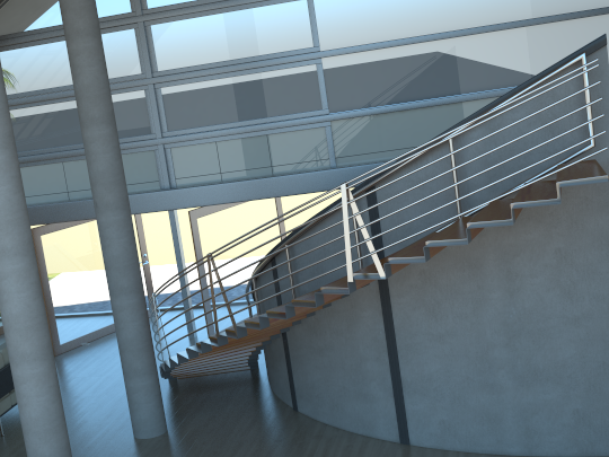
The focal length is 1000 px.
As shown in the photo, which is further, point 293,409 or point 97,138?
point 293,409

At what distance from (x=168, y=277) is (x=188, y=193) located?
224 inches

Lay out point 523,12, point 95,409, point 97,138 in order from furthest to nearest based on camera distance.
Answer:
point 523,12, point 95,409, point 97,138

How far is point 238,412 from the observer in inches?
449

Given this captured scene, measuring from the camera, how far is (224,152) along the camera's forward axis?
1434 centimetres

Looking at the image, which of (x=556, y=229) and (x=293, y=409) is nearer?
(x=556, y=229)

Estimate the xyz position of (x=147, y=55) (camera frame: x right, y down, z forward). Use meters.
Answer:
(-2.26, -2.48, 14.22)

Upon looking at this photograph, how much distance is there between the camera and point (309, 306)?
852 cm

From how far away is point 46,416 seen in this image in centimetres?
854

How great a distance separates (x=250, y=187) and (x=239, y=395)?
3.31 m

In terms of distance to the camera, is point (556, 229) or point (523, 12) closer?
point (556, 229)

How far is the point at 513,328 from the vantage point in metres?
9.03

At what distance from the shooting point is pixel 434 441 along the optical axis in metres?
9.64

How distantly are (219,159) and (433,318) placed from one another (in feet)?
19.2

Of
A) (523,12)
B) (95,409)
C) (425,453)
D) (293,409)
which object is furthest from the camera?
(523,12)

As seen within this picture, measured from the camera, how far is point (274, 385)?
464 inches

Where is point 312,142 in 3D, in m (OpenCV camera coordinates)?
(0.11, -1.21, 14.14)

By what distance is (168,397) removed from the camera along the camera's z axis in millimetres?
12252

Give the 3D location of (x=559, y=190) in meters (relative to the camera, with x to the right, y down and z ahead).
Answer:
(1.85, -0.28, 7.39)

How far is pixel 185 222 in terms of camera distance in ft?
88.9

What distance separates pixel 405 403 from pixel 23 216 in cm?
405

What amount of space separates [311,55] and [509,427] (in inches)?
255

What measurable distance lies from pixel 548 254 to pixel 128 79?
25.1 ft
